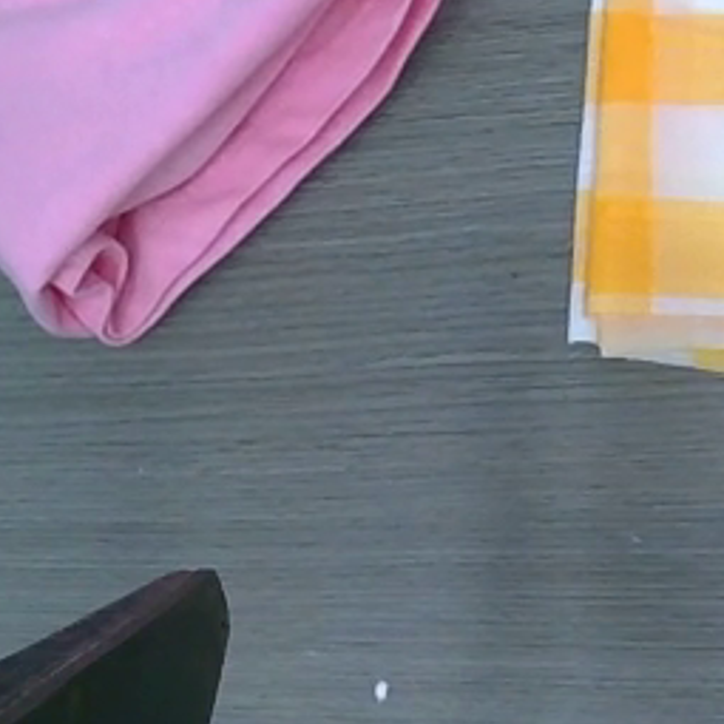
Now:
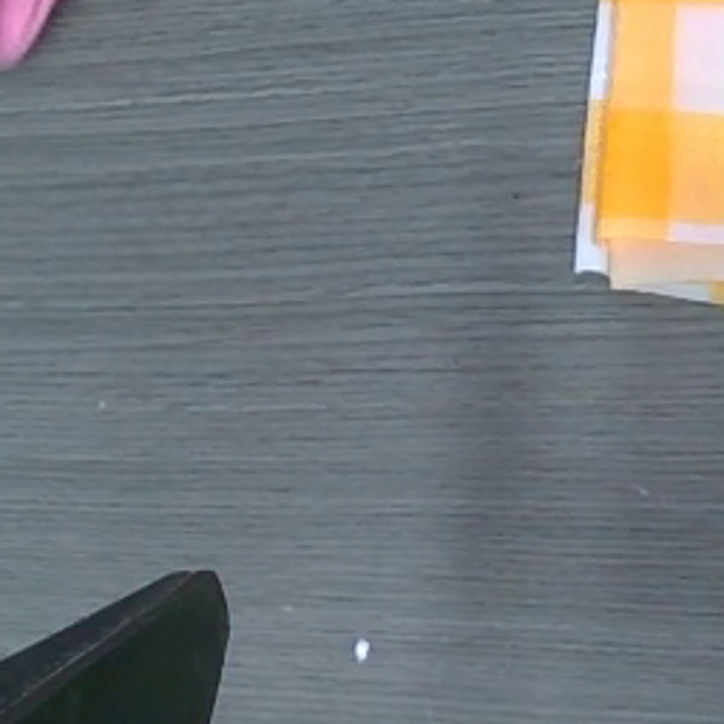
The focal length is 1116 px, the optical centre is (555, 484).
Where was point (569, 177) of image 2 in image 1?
[562, 257]
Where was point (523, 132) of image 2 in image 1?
[519, 218]
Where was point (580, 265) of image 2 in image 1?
[573, 336]
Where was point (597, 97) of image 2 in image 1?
[585, 187]
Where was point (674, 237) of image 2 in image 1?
[656, 309]
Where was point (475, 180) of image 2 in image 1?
[477, 261]
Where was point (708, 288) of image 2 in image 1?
[688, 354]
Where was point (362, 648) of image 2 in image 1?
[381, 689]
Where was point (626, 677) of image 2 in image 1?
[623, 708]
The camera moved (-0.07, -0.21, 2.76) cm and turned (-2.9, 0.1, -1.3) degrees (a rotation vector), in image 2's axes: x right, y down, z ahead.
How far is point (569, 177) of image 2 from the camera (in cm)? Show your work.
Match in image 1: (562, 257)
Lens distortion: small
Without the rotation = (562, 257) rotated by (2.9, -0.1, 1.3) degrees = (566, 198)
Disparity in y = 198 - 177 = 21 px
Pixels from centre = 198 - 484 = -286 px
Depth = (focal length * move down - pixels from centre * move ahead) / disparity = (1116 * (-0.21) - (-286) * 2.76) / 21 = (-234.36 - (-789.36)) / 21 = 555 / 21 = 26.4 cm
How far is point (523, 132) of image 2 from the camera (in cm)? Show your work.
Match in image 1: (519, 218)
Lens distortion: small
Without the rotation = (519, 218) rotated by (2.9, -0.1, 1.3) degrees = (523, 157)
Disparity in y = 157 - 132 = 25 px
Pixels from centre = 157 - 484 = -327 px
Depth = (focal length * move down - pixels from centre * move ahead) / disparity = (1116 * (-0.21) - (-327) * 2.76) / 25 = (-234.36 - (-902.52)) / 25 = 668.16 / 25 = 26.7 cm
